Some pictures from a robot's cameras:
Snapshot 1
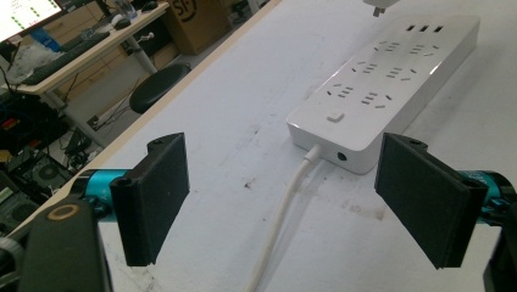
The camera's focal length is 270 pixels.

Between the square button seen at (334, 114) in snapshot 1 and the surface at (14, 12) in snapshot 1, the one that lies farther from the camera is the surface at (14, 12) in snapshot 1.
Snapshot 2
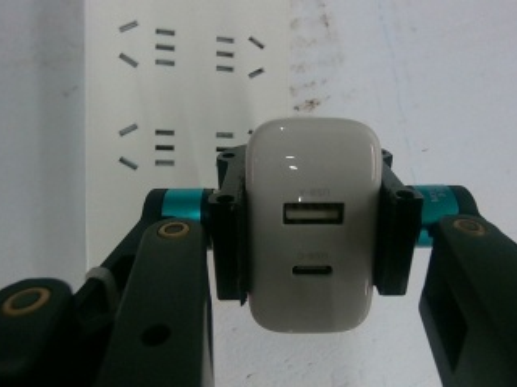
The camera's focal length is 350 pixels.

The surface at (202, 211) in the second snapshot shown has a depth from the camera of 85mm.
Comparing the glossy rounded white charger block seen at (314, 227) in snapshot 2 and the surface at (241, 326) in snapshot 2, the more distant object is the surface at (241, 326) in snapshot 2.
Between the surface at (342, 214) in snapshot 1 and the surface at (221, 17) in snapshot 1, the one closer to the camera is the surface at (342, 214) in snapshot 1.
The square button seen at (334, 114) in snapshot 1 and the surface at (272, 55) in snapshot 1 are 240mm apart.
